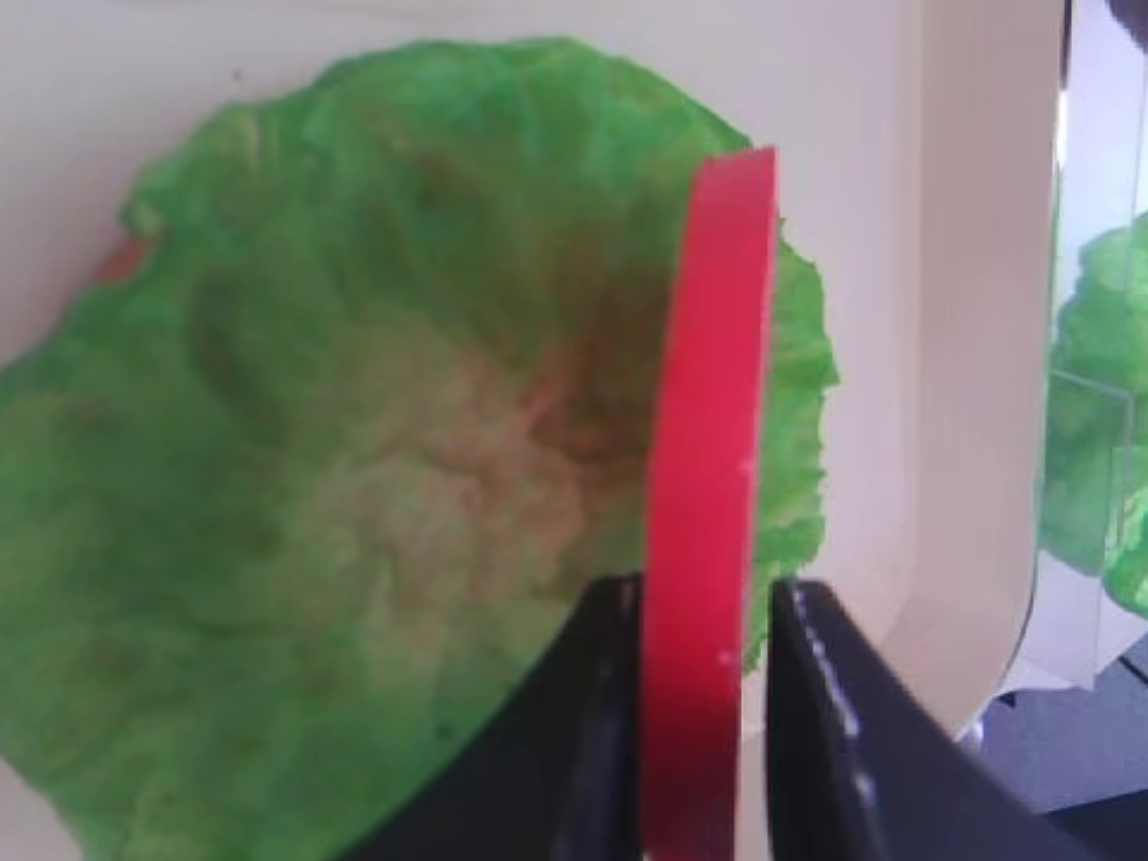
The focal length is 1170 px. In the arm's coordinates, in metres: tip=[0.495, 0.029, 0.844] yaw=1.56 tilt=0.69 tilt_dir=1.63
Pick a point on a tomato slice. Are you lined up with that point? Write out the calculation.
Tomato slice: at (709, 556)
Going straight down, the gripper lands at: (493, 485)
Offset right in the picture: about -0.016 m (as if seen from straight overhead; perspective puts the point's pixel right of the landing spot)
Offset up in the picture: about 0.022 m (as if seen from straight overhead; perspective puts the point's pixel below the landing spot)
Picture right, in the arm's axes = (cos(yaw), sin(yaw)) = (cos(1.56), sin(1.56)) = (0.011, 1.000)
Picture up, in the arm's axes = (-sin(yaw), cos(yaw)) = (-1.000, 0.011)
Move = offset right * picture right + offset up * picture up = -0.016 * (0.011, 1.000) + 0.022 * (-1.000, 0.011) = (-0.022, -0.016) m
Target = tip + move = (0.495, 0.029) + (-0.022, -0.016) = (0.473, 0.013) m
Distance to move = sqrt((-0.022)^2 + (-0.016)^2) = 0.027 m
Lined up (within 0.02 m)? 0.027 >= 0.02, so no
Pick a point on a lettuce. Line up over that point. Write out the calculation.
Lettuce: at (347, 529)
Going straight down, the gripper lands at: (493, 485)
Offset right in the picture: about -0.019 m
Offset up in the picture: about 0.000 m
Picture right, in the arm's axes = (cos(yaw), sin(yaw)) = (cos(1.56), sin(1.56)) = (0.011, 1.000)
Picture up, in the arm's axes = (-sin(yaw), cos(yaw)) = (-1.000, 0.011)
Move = offset right * picture right + offset up * picture up = -0.019 * (0.011, 1.000) + 0.000 * (-1.000, 0.011) = (0.000, -0.019) m
Target = tip + move = (0.495, 0.029) + (0.000, -0.019) = (0.495, 0.010) m
Distance to move = sqrt(0.000^2 + (-0.019)^2) = 0.019 m
Lined up to begin with (within 0.02 m)? 0.019 < 0.02, so yes
